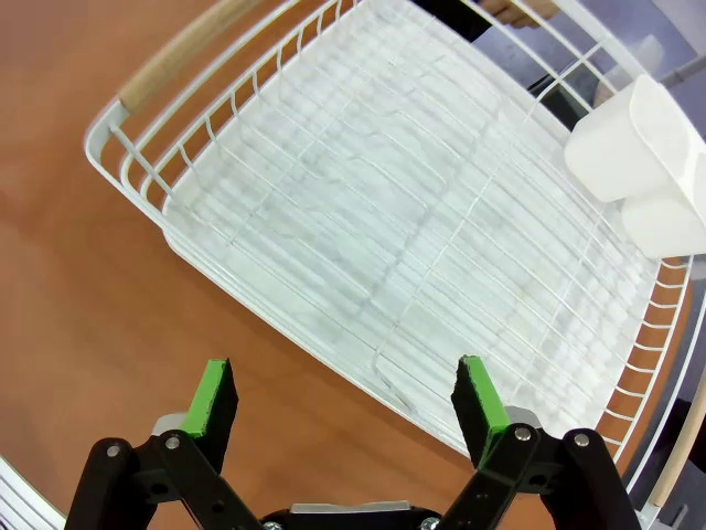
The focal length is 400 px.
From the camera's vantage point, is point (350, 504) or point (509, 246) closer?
point (350, 504)

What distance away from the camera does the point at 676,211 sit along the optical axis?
0.26m

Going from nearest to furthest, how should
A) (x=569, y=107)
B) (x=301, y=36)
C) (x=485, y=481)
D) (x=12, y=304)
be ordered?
(x=485, y=481) < (x=12, y=304) < (x=301, y=36) < (x=569, y=107)

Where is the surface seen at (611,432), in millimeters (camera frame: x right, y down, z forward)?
(271, 167, 334)

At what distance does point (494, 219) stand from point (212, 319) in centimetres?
24.6

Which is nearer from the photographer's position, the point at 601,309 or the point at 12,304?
the point at 12,304

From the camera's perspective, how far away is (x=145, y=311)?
274 mm

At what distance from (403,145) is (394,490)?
0.29 m

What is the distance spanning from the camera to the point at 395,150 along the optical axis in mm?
318

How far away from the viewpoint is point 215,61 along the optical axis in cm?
30.3

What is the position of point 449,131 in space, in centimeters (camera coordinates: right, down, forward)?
(8.5, -12.4, 33.2)

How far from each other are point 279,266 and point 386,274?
82 mm

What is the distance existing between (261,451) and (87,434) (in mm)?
147

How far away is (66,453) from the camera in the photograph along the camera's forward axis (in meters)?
0.25

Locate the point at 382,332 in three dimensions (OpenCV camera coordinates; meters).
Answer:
(0.022, 0.046, 0.303)

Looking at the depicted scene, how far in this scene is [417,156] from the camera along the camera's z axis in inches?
12.66

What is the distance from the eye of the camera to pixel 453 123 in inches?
13.19

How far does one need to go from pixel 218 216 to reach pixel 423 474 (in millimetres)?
261

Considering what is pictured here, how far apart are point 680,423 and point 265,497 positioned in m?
0.49

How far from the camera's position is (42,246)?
261mm

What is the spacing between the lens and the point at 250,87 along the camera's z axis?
30.4 cm

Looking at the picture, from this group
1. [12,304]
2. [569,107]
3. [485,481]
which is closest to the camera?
[485,481]

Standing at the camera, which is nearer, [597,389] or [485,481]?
[485,481]
